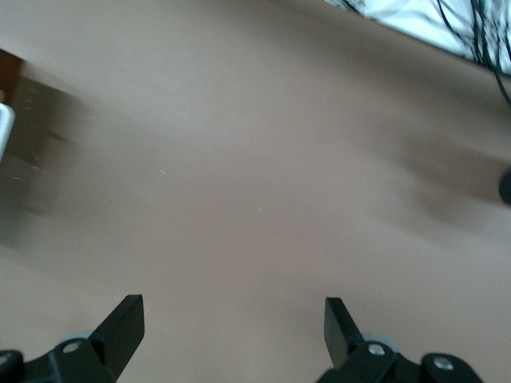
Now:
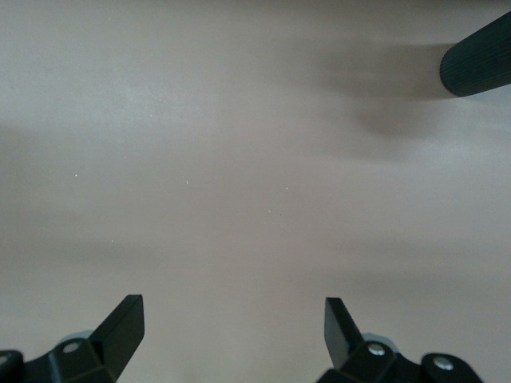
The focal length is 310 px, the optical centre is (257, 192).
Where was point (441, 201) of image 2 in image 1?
[469, 290]
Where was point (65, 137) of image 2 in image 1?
[165, 136]
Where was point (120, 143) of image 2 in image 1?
[212, 156]
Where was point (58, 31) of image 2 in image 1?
[192, 46]
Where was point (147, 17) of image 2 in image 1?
[272, 59]
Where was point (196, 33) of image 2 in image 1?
[309, 86]
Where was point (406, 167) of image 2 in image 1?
[448, 252]
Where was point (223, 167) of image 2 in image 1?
[295, 205]
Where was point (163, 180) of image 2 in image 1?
[239, 200]
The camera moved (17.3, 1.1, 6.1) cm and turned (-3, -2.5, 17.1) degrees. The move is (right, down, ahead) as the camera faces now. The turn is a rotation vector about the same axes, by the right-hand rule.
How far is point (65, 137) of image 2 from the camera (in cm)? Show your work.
Match in image 1: (165, 136)
Lens distortion: small
Corrected for the turn = (165, 136) rotated by (3, 2.5, -17.1) degrees = (164, 148)
Shift in x = 164 - 65 = 99 px
Pixels from centre = 164 - 257 = -93 px
Depth = (focal length * move right - pixels from centre * move ahead) / shift = (310 * 17.3 - (-93) * 6.1) / 99 = (5363 - (-567.3)) / 99 = 5930.3 / 99 = 59.9 cm
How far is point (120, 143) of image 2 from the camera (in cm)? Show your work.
Match in image 1: (212, 156)
Lens distortion: small
Corrected for the turn = (212, 156) rotated by (3, 2.5, -17.1) degrees = (214, 153)
Shift in x = 214 - 120 = 94 px
Pixels from centre = 214 - 257 = -43 px
Depth = (focal length * move right - pixels from centre * move ahead) / shift = (310 * 17.3 - (-43) * 6.1) / 94 = (5363 - (-262.3)) / 94 = 5625.3 / 94 = 59.8 cm
